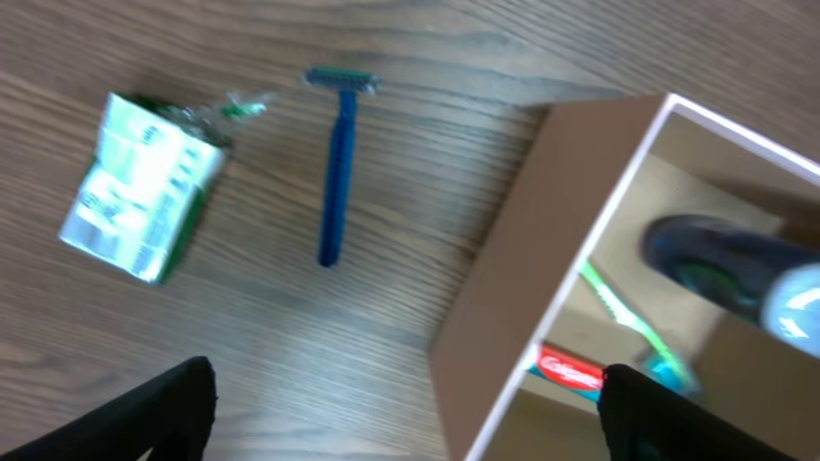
Does moving the green-white packet @ [163, 142] to the image centre require decreasing its x-coordinate? no
Where, right or left, would the box @ [638, 159] be in a top-bottom flipped copy of the picture? right
